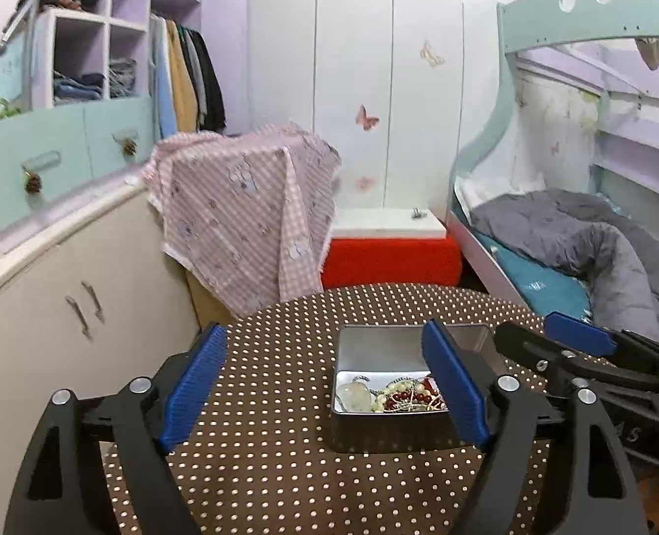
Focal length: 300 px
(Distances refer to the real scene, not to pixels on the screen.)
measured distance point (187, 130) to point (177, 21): 759 mm
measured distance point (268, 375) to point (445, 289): 272 mm
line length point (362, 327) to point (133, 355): 807 mm
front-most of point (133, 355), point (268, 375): Point (268, 375)
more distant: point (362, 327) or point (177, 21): Point (177, 21)
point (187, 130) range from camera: 1007 mm
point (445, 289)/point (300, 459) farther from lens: Point (445, 289)
